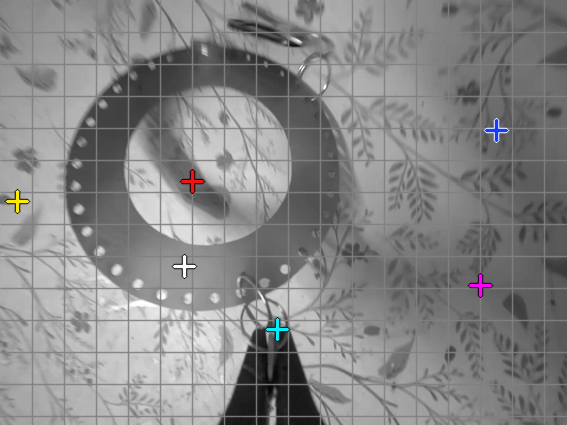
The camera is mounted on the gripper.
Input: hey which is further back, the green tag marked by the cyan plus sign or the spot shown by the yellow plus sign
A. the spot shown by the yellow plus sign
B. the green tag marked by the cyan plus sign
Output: A
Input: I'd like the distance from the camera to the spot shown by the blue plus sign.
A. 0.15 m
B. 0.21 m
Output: A
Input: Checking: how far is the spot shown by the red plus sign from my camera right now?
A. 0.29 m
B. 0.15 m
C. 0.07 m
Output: B
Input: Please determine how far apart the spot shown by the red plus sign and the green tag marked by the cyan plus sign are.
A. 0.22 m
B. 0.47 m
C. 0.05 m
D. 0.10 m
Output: D
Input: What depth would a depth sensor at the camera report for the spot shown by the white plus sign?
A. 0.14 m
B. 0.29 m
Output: A
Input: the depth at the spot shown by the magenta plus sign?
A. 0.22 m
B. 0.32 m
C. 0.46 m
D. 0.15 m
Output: D
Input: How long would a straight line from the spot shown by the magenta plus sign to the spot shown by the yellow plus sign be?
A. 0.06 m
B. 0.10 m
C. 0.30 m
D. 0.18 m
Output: C
